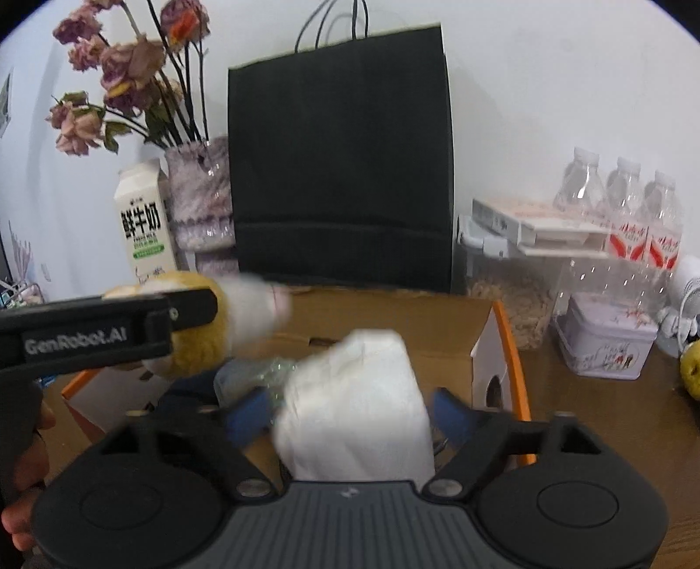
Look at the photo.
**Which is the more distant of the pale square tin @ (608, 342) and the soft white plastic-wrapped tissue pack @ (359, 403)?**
pale square tin

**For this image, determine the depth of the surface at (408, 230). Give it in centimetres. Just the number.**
30.0

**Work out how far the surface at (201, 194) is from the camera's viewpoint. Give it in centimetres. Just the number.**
35.5

